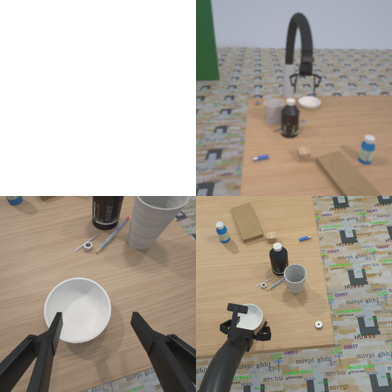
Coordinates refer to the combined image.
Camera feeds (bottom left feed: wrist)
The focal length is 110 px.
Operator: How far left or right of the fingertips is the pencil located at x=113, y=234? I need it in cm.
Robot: Just about 5.3 centimeters to the right.
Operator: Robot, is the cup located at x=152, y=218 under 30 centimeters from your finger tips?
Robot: yep
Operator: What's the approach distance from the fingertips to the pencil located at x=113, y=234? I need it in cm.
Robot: The pencil located at x=113, y=234 is 18.7 centimeters ahead.
